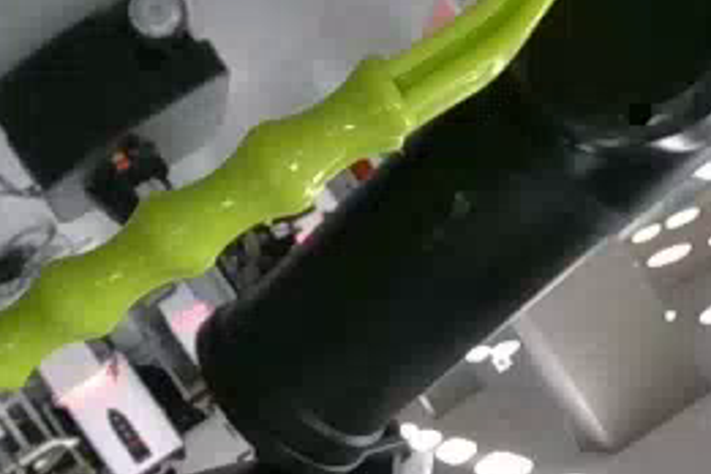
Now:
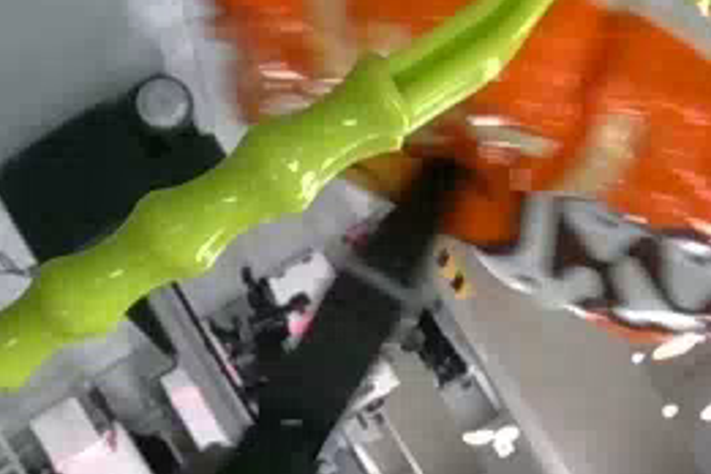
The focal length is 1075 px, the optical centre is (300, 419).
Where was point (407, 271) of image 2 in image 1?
moved
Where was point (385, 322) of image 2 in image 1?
moved
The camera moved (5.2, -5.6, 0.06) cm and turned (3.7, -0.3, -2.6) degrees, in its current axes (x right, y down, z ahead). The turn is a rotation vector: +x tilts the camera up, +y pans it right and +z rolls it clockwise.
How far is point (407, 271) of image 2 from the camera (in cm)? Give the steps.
In image 1: it moved, so can't triangulate
Depth by eye ~ 32.9 cm
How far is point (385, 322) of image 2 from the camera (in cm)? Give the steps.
In image 1: it moved, so can't triangulate
Depth by eye ~ 33.6 cm
